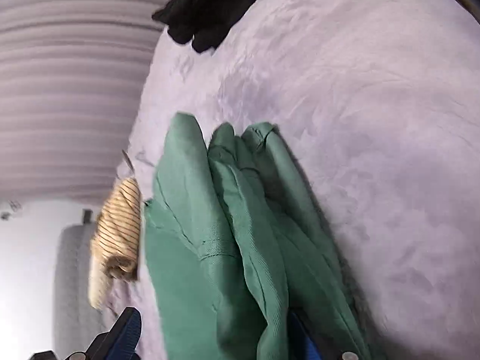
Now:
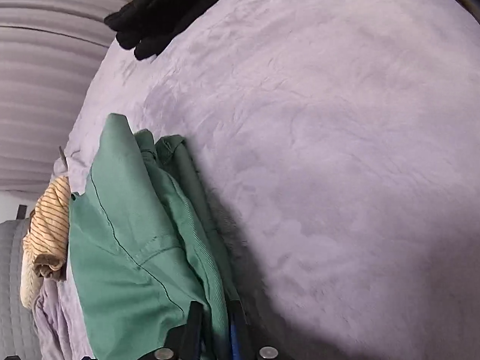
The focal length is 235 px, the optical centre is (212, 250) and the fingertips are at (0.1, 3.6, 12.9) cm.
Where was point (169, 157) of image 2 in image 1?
[259, 145]
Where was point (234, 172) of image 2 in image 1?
[345, 158]
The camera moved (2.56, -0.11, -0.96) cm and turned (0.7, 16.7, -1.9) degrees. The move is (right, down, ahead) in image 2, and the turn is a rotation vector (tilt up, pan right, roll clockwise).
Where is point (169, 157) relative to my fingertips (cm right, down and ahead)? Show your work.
Match in image 1: (259, 145)
Lens distortion: too large to triangulate
Depth by eye ≈ 15.7 cm
Right of the camera ≈ -3.1 cm
Down from the camera ≈ -6.7 cm
Offset = (right, down, depth) - fingertips = (-3.1, -6.7, 15.7) - (0.1, 3.6, 12.9) = (-3.2, -10.3, 2.8) cm
Between the fingers? no
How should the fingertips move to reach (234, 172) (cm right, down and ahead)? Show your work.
Match in image 1: (345, 158)
Lens distortion: too large to triangulate
Depth by eye ≈ 12.4 cm
Right of the camera ≈ 1.2 cm
Down from the camera ≈ -4.3 cm
Offset = (right, down, depth) - fingertips = (1.2, -4.3, 12.4) - (0.1, 3.6, 12.9) = (1.1, -7.9, -0.5) cm
Between the fingers? no
